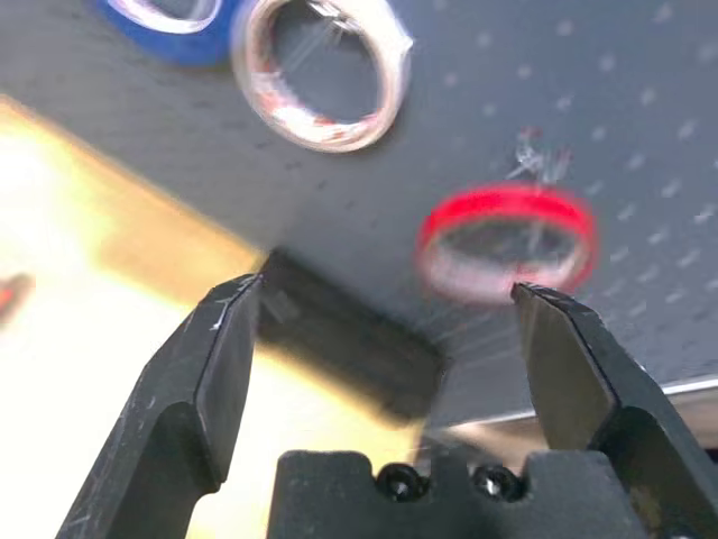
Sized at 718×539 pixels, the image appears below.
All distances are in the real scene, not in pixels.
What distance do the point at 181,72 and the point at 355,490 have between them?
0.985 ft

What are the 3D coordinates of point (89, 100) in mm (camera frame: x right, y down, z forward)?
(-204, -134, 343)

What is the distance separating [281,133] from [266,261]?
13.5cm

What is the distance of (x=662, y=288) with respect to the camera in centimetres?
27.7

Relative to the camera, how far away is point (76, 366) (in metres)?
0.328

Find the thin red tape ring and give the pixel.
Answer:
(507, 241)

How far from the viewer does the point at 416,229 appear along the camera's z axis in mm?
318

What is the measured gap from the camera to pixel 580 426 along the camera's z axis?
0.285 feet

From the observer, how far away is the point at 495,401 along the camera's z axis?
47.9 cm

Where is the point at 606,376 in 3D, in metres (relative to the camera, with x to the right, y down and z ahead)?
(0.047, 0.019, 0.082)

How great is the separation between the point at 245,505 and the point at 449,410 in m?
0.282

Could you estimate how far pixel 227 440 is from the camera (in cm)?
9.3

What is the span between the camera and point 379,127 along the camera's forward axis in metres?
0.244

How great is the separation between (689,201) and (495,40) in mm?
132

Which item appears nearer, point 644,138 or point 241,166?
point 644,138

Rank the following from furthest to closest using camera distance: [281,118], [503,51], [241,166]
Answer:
[241,166] > [281,118] > [503,51]

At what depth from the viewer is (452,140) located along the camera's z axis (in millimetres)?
252

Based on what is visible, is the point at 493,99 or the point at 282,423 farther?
the point at 282,423
